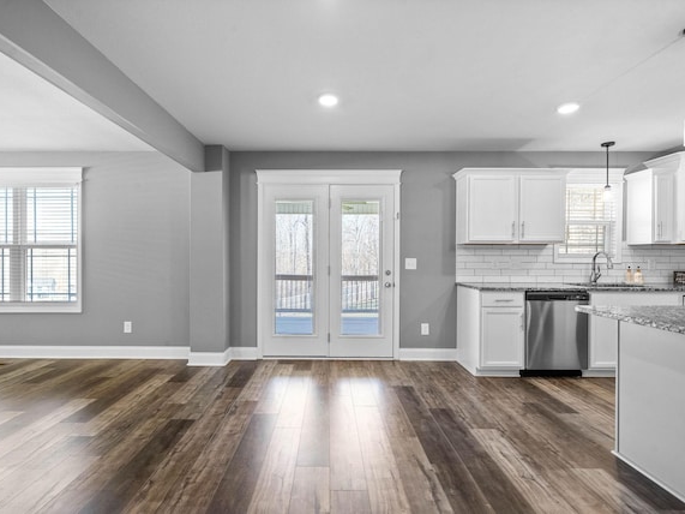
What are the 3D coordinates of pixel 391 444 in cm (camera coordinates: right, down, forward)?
(31, 119, 269)

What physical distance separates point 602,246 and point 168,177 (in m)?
5.14

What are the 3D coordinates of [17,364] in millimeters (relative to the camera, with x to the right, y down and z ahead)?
(-3588, 1184, 4577)

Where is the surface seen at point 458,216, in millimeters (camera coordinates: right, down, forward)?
(1318, -457, 4867)

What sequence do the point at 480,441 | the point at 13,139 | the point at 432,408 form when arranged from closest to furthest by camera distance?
the point at 480,441 → the point at 432,408 → the point at 13,139

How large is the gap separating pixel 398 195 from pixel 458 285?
1238mm

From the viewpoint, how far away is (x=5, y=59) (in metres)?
2.69

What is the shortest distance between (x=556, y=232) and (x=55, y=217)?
5.73 meters

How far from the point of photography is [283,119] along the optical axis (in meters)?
3.82

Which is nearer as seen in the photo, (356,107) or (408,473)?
(408,473)

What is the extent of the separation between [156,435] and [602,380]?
4109mm

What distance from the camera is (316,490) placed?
2151 millimetres

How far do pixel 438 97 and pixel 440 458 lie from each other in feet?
8.44

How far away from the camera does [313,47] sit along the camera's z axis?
2529mm

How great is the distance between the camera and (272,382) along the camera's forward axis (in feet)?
13.1

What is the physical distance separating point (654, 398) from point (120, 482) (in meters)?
2.85

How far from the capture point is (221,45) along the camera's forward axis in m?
2.48

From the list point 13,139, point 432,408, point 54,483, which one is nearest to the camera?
point 54,483

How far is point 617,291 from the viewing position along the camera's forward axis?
168 inches

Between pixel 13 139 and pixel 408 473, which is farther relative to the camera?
pixel 13 139

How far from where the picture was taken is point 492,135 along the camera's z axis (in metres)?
4.36

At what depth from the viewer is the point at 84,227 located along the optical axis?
4.95m

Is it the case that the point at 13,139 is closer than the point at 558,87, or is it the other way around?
the point at 558,87
